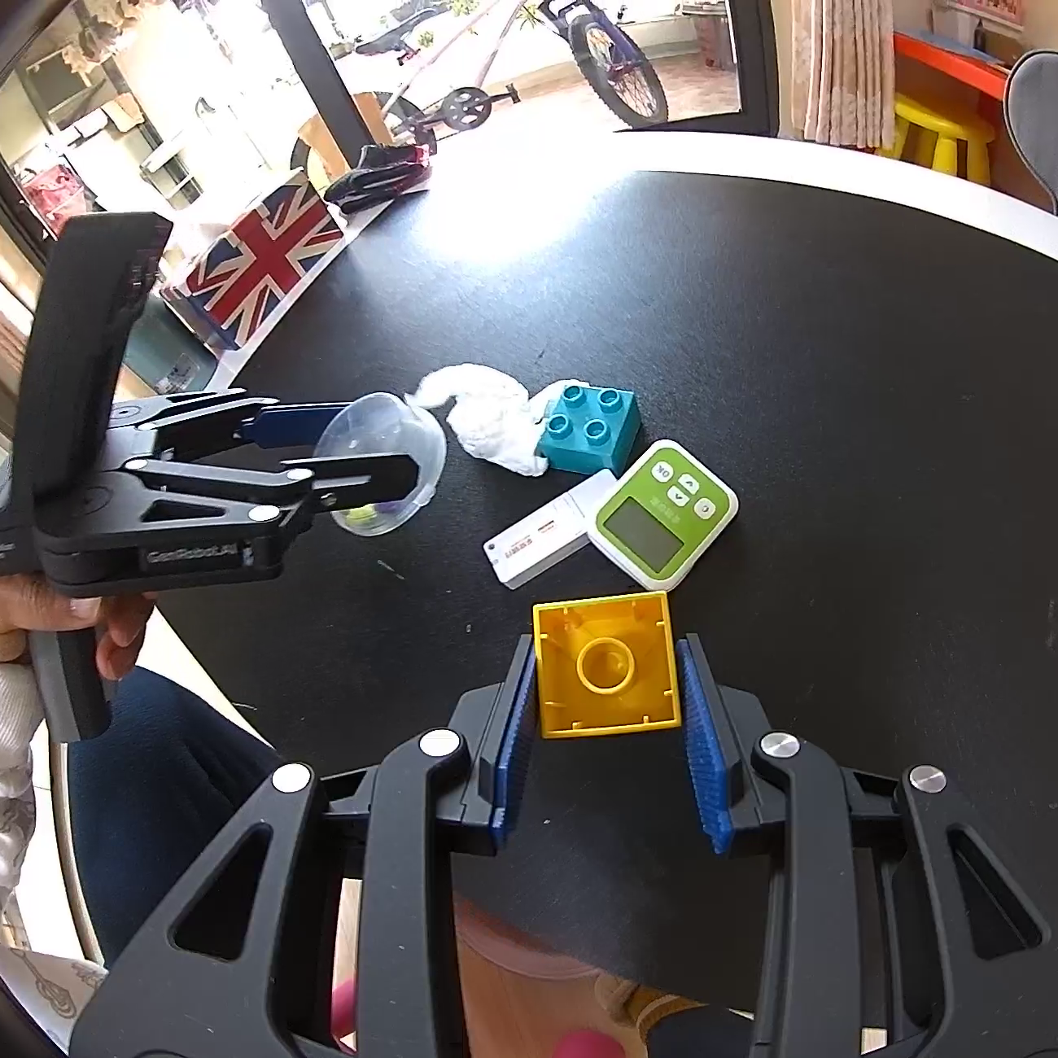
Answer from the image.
- Check whether the green timer measures more than 9cm from side to side.
A) Yes B) No
- B
- Please report the distance between the lens and the yellow block at (607, 674).
A) 5.1cm B) 11.1cm
- B
- What's the distance between the teal block at (589, 431) and the green timer at (666, 512)?
A) 7.3cm B) 4.3cm
- B
